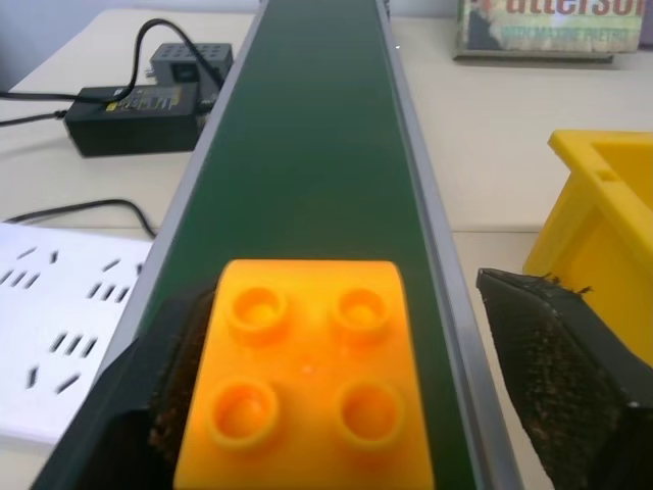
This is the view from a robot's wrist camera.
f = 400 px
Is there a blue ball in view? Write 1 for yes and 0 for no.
0
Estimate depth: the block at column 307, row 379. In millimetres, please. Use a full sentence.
The block at column 307, row 379 sits 65 mm from the camera.
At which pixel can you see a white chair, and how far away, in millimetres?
I can't spot any white chair.
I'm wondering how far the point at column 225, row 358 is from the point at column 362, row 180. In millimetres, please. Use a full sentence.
The Euclidean distance from the point at column 362, row 180 to the point at column 225, row 358 measures 100 mm.
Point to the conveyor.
column 307, row 153
